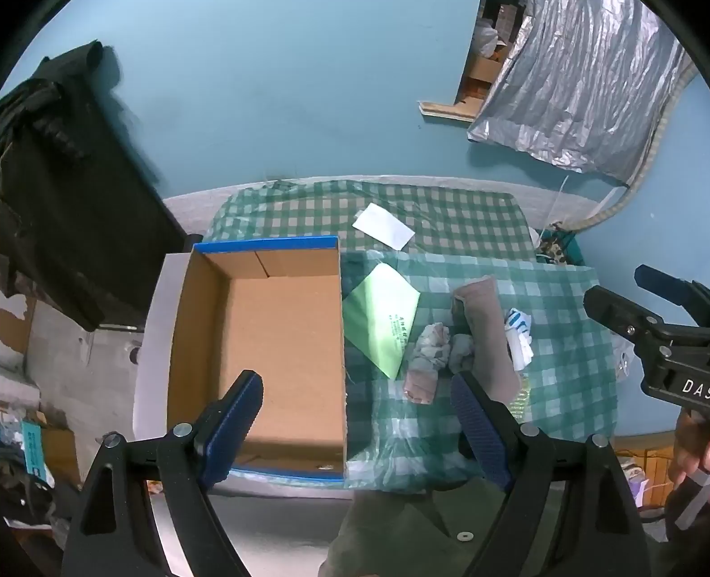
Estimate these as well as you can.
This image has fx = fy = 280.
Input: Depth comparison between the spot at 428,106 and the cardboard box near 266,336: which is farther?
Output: spot at 428,106
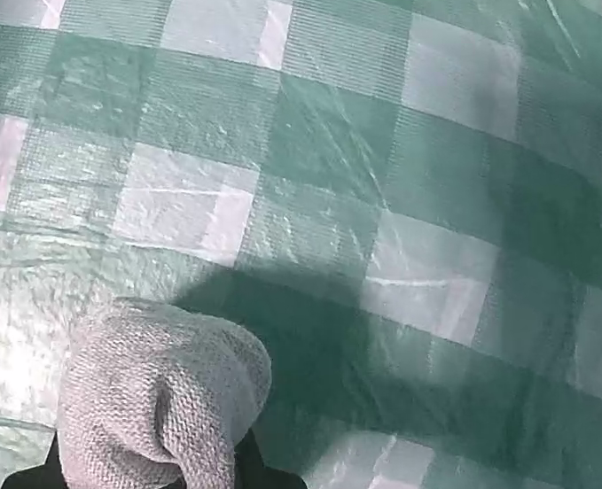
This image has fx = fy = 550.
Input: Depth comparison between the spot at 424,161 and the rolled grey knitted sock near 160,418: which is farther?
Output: spot at 424,161
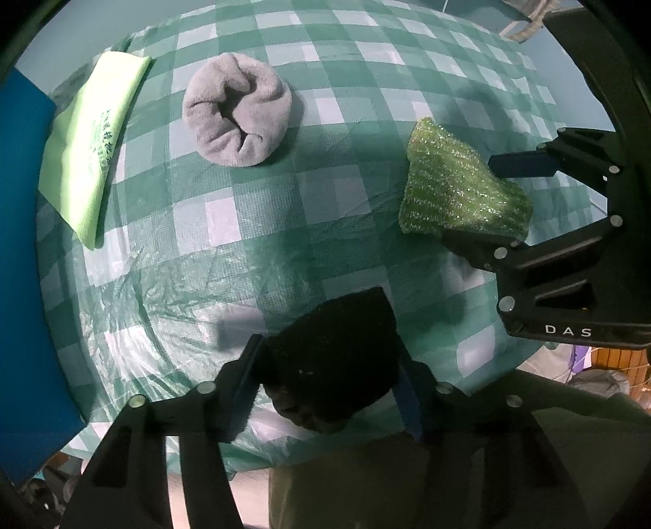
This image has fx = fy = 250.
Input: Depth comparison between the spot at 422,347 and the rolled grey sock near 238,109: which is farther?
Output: spot at 422,347
